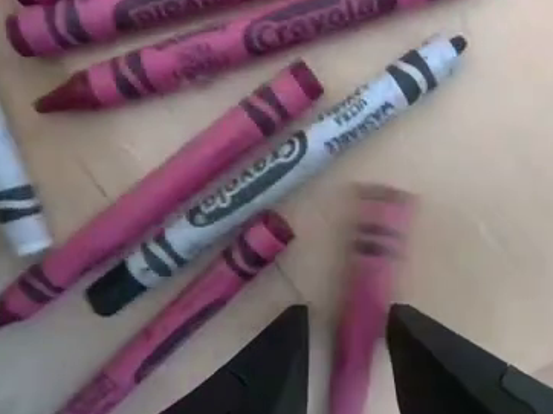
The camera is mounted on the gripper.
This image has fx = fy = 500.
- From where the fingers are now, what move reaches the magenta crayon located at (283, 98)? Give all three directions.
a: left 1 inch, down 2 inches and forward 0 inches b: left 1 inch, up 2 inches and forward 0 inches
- b
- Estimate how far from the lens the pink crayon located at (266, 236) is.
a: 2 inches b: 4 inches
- b
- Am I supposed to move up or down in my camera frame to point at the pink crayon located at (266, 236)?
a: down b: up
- b
